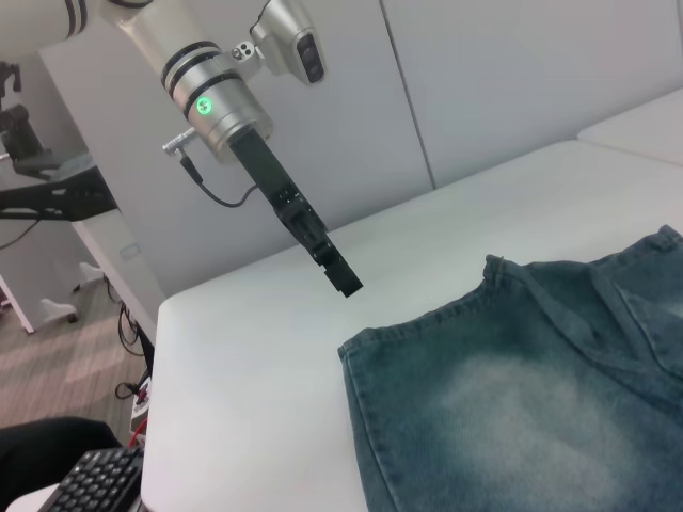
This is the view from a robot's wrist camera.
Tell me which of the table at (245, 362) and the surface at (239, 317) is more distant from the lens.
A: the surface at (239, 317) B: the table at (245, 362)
A
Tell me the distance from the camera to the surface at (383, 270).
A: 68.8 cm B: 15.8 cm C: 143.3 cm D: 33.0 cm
A
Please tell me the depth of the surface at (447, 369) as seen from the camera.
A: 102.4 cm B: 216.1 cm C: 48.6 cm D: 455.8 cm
C
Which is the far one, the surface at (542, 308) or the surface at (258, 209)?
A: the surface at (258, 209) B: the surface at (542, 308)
A
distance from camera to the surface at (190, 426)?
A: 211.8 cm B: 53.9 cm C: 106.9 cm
B
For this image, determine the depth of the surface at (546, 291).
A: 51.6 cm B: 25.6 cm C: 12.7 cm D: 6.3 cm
A
